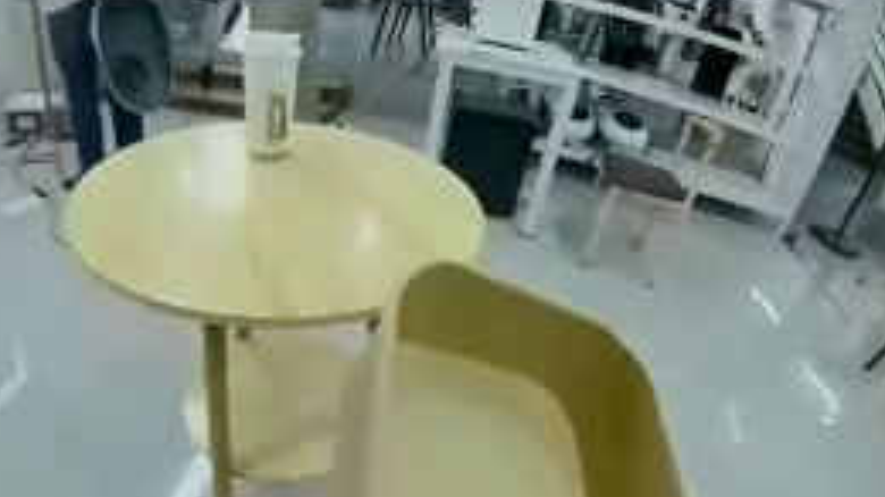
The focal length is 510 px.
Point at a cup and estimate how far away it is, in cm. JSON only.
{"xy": [270, 52], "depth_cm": 71.7}
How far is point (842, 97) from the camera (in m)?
2.495
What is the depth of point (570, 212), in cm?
259.8
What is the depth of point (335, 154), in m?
0.879
